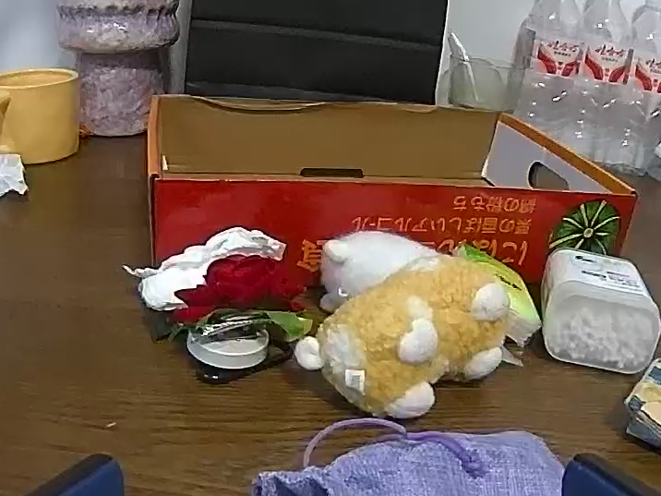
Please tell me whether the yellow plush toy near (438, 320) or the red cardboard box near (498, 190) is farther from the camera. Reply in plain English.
The red cardboard box lies farther out.
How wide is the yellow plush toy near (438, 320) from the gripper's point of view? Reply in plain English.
The yellow plush toy near (438, 320): about 5.3 centimetres.
